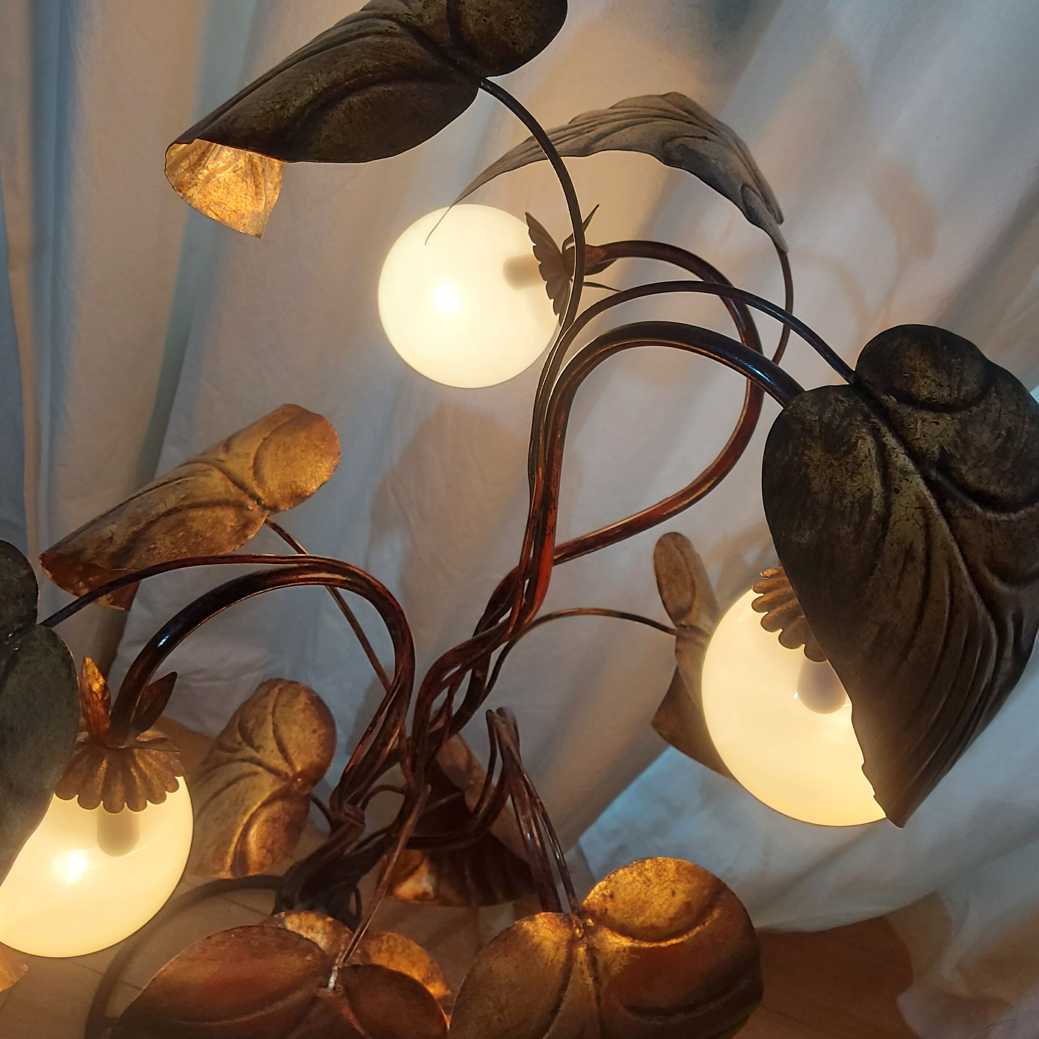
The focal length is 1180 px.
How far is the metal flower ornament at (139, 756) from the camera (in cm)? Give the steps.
Edges: (88, 657), (88, 809)
Real size: about 8.1 cm
Size in the image = 809 - 657 = 152 px
Depth = focal length * real size / size in the image = 1180 * 8.1 / 152 = 62.9 cm
